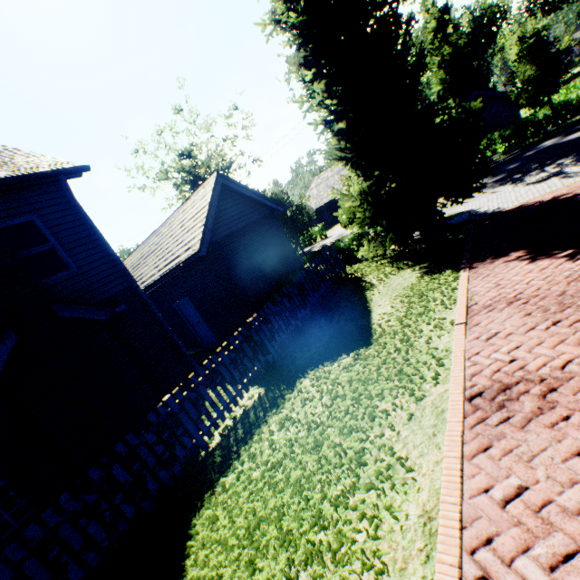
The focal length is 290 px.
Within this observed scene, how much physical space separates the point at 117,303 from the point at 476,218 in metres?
14.6

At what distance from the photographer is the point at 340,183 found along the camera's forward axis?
140 ft

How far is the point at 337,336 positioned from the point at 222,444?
3791mm

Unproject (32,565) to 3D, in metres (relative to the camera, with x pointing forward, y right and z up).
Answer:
(3.65, -3.25, -3.46)

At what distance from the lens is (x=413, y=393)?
14.1 feet

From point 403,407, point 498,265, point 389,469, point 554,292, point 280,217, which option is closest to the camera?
point 389,469

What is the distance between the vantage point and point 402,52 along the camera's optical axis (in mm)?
10422

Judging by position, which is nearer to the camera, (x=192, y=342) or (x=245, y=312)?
(x=245, y=312)

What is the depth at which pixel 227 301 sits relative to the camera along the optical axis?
10641 mm

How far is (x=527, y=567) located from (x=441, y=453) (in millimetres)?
1170

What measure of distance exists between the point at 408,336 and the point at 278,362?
3323 mm

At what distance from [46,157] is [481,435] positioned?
12.1 meters

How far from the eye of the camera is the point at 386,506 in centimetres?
303

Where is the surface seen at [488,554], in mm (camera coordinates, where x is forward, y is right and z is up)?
(2336, 1602, -2128)

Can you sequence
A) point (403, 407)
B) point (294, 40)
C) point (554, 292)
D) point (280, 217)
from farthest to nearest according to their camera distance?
point (280, 217) → point (294, 40) → point (554, 292) → point (403, 407)

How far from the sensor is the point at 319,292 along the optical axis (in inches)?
387

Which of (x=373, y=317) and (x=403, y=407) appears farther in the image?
(x=373, y=317)

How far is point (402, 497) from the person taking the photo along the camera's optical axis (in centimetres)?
309

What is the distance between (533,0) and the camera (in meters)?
57.3

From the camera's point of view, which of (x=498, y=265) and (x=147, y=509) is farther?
(x=498, y=265)

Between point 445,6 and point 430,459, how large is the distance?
74.5m

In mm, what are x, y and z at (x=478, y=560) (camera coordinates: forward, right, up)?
(2336, 1515, -2179)

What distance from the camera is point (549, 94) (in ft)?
62.1
